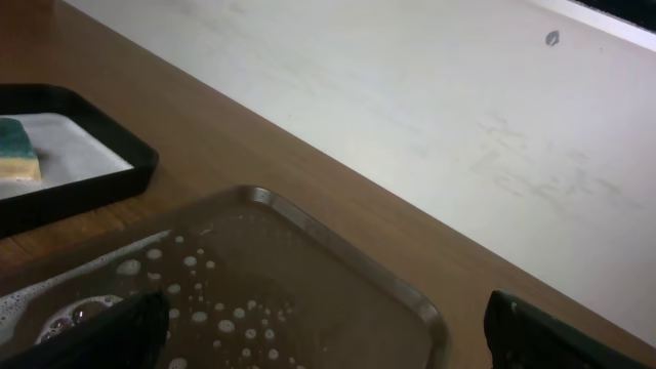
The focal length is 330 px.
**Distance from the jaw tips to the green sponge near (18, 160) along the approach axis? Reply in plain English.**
Around 20.7 cm to go.

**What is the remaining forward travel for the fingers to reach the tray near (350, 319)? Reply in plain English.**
Still 17.3 cm.

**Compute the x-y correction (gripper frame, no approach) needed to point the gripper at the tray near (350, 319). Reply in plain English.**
The in-plane displacement from the gripper axis to the tray near (350, 319) amounts to 2.4 cm right and 19.0 cm down.

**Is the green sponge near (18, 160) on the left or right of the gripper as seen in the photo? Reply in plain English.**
From what I can see, left.

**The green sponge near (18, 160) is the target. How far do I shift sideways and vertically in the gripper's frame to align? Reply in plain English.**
The sideways and vertical offset from the gripper's axis to the green sponge near (18, 160) is 28.0 cm left and 3.4 cm down.

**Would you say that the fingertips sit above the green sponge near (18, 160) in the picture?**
No.

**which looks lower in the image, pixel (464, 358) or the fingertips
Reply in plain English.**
Pixel (464, 358) is lower in the image.

